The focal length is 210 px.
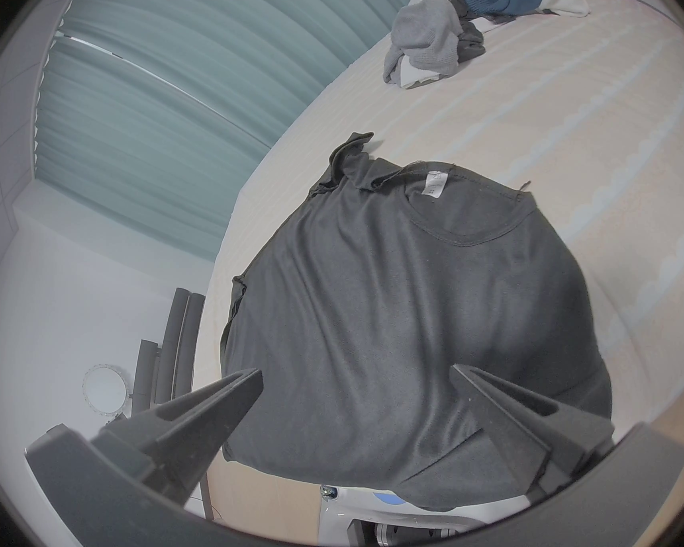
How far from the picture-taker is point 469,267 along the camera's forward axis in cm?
14.9

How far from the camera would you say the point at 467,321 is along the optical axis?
0.449 feet

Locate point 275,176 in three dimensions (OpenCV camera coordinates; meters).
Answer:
(-0.259, -0.370, 0.724)

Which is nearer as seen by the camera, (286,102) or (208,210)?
(286,102)

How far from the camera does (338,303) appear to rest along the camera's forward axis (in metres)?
0.240

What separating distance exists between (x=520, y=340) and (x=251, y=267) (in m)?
0.531

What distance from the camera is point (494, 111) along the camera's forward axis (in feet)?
0.543

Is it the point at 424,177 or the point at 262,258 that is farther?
the point at 262,258

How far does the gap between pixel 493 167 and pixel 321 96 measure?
1.113 meters

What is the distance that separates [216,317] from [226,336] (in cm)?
21.0

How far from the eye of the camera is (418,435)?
0.126m

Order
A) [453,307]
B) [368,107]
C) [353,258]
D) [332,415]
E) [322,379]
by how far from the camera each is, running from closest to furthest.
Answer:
1. [453,307]
2. [332,415]
3. [322,379]
4. [353,258]
5. [368,107]

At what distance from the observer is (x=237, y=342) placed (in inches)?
16.27

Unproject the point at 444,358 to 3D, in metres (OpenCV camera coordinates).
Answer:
(0.077, 0.065, 0.138)

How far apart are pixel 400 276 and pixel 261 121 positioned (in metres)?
1.618

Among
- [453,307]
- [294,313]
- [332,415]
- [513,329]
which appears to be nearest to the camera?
[513,329]

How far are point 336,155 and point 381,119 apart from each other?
13.7cm

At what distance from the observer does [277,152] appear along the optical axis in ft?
3.063

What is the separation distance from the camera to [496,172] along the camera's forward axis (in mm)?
153

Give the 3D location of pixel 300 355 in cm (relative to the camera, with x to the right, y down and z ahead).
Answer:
(-5.3, 10.6, 25.4)

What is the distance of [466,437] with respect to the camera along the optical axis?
0.335 feet

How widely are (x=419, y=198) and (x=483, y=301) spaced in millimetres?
126

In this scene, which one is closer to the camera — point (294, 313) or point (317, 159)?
point (294, 313)
